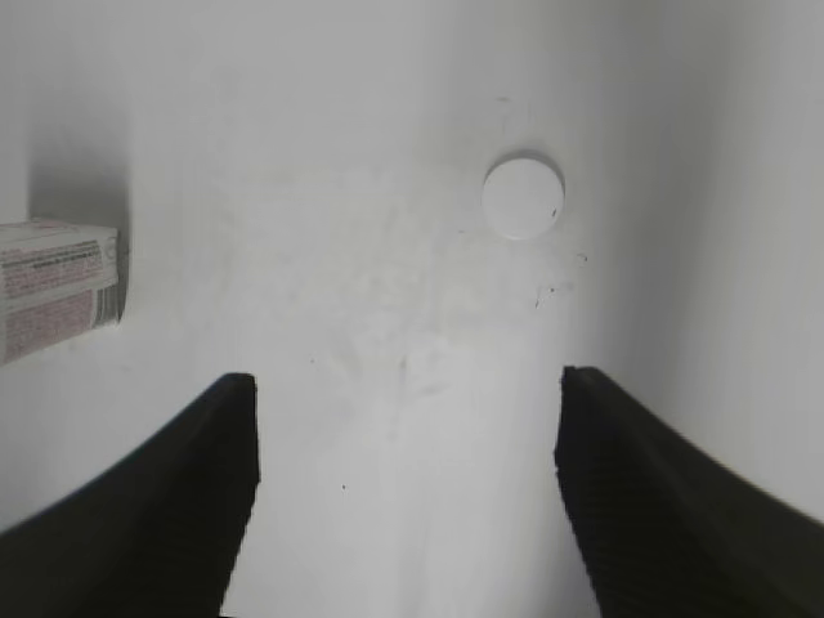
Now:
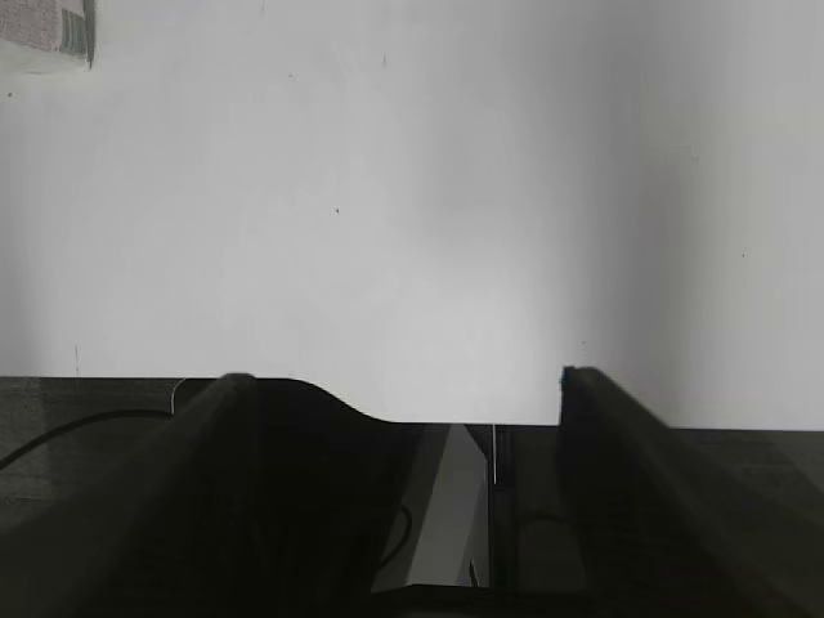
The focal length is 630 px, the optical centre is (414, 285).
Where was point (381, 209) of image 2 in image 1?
[386, 491]
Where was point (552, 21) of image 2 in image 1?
[565, 359]
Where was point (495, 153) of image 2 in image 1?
[499, 462]
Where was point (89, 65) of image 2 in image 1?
[118, 321]
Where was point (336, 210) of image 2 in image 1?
[344, 485]
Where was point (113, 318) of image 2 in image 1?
hidden
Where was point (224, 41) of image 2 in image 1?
[251, 322]
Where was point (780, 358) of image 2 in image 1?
out of view
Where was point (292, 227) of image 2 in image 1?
[300, 492]
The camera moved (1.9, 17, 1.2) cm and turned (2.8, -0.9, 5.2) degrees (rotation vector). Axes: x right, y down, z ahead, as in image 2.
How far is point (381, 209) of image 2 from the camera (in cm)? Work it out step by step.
Match in image 1: (386, 491)
Lens distortion: small
Corrected for the turn = (386, 491) rotated by (-2.8, 0.9, -5.2) degrees = (416, 527)
Disparity in y = 527 - 209 = 318 px
Pixels from centre = 527 - 285 = 242 px
Depth = (focal length * move down - pixels from centre * move ahead) / disparity = (630 * 17 - 242 * 1.2) / 318 = (10710 - 290.4) / 318 = 10419.6 / 318 = 32.8 cm
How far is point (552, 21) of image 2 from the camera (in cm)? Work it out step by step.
Match in image 1: (565, 359)
Lens distortion: small
Corrected for the turn = (565, 359) rotated by (-2.8, 0.9, -5.2) degrees = (584, 376)
Disparity in y = 376 - 21 = 355 px
Pixels from centre = 376 - 285 = 91 px
Depth = (focal length * move down - pixels from centre * move ahead) / disparity = (630 * 17 - 91 * 1.2) / 355 = (10710 - 109.2) / 355 = 10600.8 / 355 = 29.9 cm
